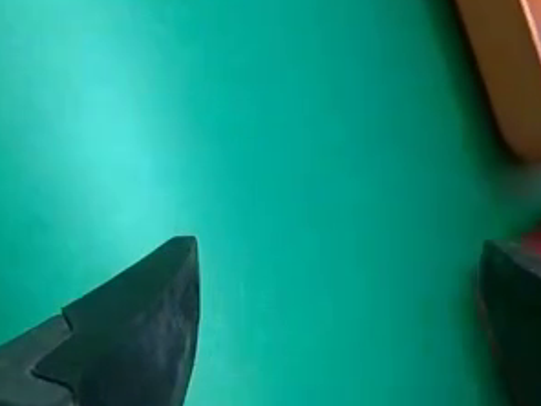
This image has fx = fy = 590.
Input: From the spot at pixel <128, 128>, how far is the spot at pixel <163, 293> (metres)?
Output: approx 0.163 metres
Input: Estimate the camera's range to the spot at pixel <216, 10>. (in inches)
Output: The camera is 10.0 inches from the spot at pixel <216, 10>.
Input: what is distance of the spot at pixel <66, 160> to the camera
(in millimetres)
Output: 225 millimetres.
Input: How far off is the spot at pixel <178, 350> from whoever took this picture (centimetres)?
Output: 9.2 centimetres, roughly.
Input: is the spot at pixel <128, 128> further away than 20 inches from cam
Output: No
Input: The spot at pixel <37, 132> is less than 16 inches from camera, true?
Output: Yes
